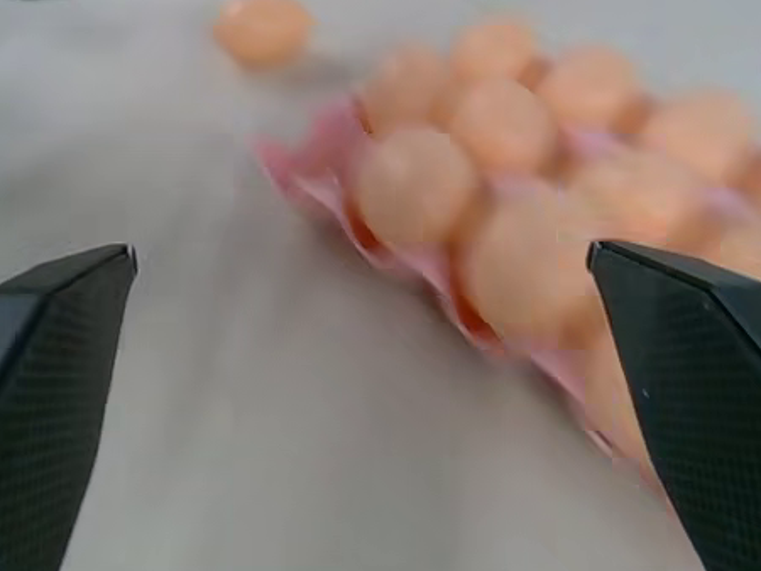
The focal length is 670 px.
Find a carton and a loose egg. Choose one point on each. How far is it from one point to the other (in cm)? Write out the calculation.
Carton: pixel (310, 171), depth ≈ 24.7 cm
Loose egg: pixel (266, 27), depth ≈ 32.3 cm
Difference across the image ≈ 7.8 cm
Depth difference = 32.3 - 24.7 = 7.6 cm
Distance = sqrt(difference across the image^2 + depth difference^2) = sqrt(7.8^2 + 7.6^2) = 10.9 cm
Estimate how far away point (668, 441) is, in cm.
8.1
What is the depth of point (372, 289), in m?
0.229
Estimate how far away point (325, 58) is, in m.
0.351
